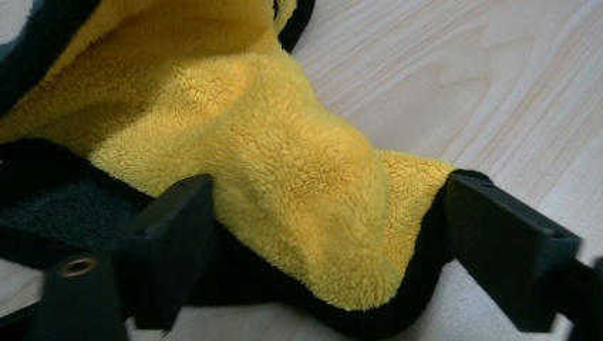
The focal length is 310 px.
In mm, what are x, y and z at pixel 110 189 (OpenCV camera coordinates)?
(-65, 6, 104)

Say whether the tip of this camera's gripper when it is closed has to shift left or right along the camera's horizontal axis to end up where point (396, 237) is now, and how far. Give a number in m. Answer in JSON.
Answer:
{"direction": "right", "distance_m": 0.019}

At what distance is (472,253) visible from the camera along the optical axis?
0.080m

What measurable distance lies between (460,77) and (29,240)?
18.2 cm

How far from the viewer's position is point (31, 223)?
0.098 m

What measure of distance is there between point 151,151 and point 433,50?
140 mm

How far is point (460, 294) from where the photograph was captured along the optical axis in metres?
0.102

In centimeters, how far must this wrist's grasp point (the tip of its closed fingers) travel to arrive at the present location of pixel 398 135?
4.4

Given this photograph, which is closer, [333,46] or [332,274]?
[332,274]

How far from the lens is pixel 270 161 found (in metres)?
0.088

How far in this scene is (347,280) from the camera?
0.083m

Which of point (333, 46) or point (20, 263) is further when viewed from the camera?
point (333, 46)

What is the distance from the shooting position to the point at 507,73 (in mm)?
148

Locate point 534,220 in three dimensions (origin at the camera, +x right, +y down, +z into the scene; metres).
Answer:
(0.048, 0.010, 0.063)

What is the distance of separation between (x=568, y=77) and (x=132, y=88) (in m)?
0.189

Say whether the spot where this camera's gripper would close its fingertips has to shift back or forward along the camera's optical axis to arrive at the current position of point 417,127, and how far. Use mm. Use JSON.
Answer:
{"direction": "forward", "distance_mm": 21}

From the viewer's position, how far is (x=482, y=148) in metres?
0.129

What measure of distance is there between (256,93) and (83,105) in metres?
0.061

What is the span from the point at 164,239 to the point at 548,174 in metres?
0.141

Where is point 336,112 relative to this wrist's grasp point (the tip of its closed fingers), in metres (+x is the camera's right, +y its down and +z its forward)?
(0.006, -0.033, 0.025)

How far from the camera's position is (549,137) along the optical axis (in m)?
0.131

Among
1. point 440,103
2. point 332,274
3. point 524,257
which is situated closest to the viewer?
point 524,257

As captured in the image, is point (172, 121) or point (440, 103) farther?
point (440, 103)

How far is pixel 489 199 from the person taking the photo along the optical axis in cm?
7.3

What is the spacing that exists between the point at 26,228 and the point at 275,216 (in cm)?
8.1

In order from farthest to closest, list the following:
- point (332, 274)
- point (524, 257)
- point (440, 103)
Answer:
point (440, 103)
point (332, 274)
point (524, 257)

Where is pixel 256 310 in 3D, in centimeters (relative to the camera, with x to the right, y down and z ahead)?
(-1.4, 4.3, 9.4)
